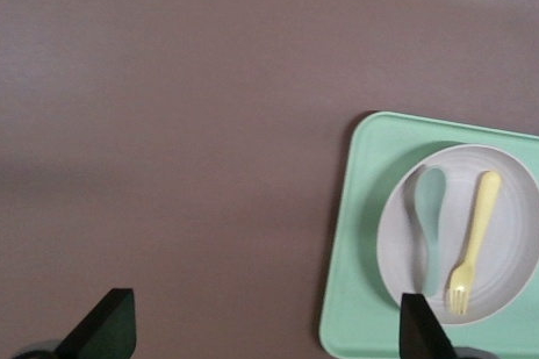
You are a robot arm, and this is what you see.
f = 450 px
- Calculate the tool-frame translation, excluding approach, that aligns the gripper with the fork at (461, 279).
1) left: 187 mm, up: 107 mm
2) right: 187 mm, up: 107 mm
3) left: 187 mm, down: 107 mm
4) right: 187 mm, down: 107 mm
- 4)
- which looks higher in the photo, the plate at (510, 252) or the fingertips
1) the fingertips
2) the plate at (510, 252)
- 2)
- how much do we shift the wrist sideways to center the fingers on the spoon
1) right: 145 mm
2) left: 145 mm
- 1)
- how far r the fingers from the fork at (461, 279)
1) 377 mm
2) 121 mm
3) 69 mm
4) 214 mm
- 1)
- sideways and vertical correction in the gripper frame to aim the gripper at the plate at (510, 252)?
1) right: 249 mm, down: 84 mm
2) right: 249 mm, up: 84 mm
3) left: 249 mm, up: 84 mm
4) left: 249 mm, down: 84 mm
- 1)
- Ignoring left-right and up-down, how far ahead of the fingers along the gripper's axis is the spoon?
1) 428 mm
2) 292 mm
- 2)
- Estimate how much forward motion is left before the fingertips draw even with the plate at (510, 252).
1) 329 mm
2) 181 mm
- 1)
